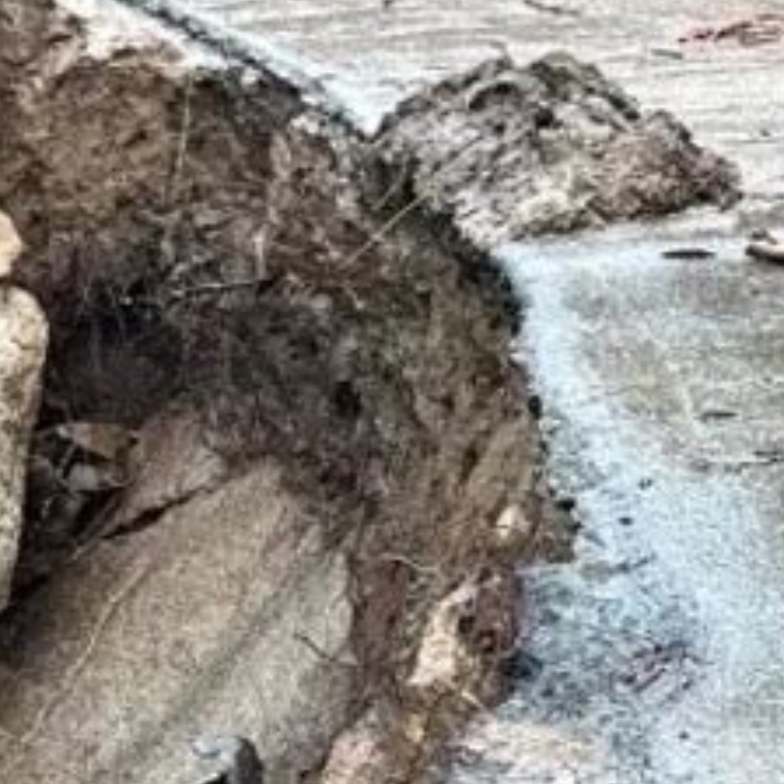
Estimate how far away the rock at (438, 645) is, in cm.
444.5
